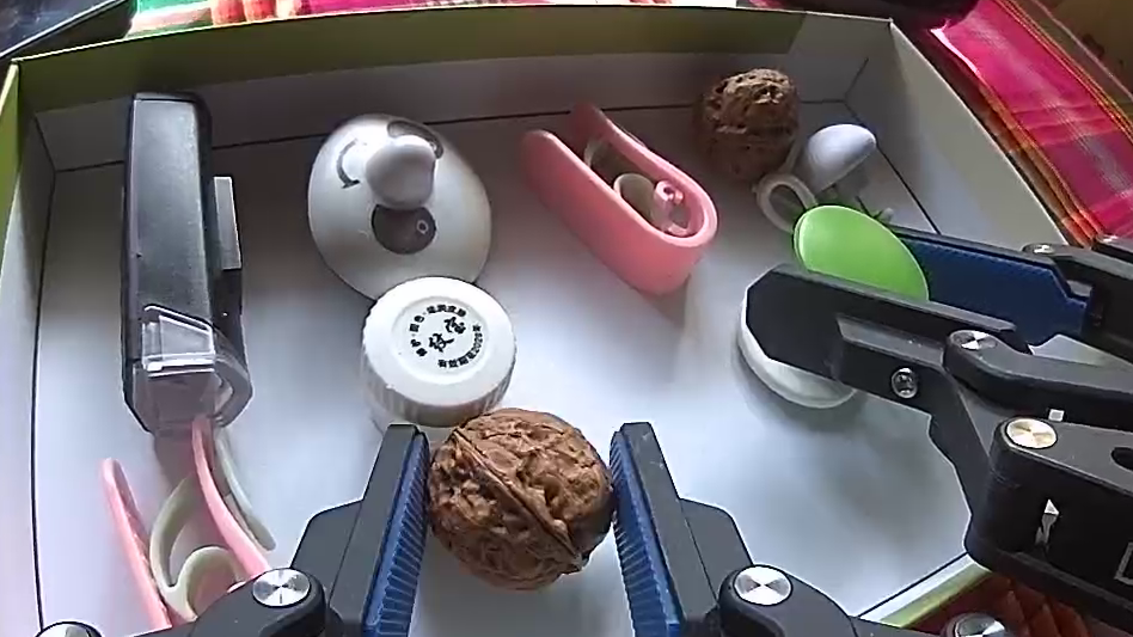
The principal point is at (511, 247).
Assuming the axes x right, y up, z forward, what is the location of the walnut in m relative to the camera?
(0.000, -0.034, 0.102)

